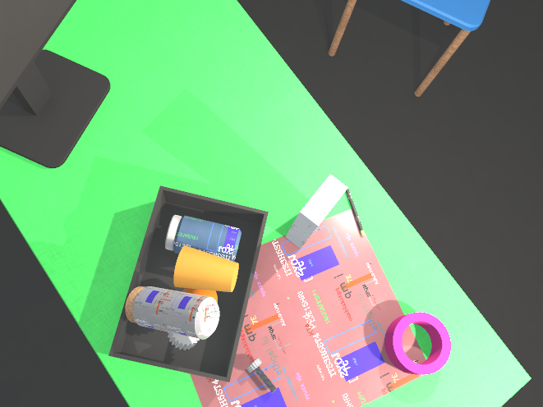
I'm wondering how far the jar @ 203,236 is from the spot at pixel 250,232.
Best guess: 0.12 m.
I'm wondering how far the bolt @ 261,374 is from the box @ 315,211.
Best guess: 0.31 m.
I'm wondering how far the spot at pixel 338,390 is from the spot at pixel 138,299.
Best guess: 0.39 m.
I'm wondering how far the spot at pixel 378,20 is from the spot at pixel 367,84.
Best guess: 0.31 m.
